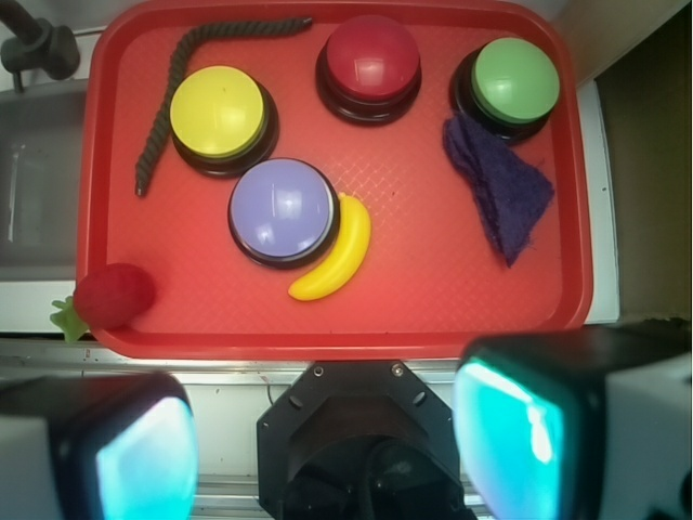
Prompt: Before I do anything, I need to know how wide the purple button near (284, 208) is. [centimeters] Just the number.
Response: 8.1

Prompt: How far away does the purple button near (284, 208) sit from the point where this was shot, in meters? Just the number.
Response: 0.256

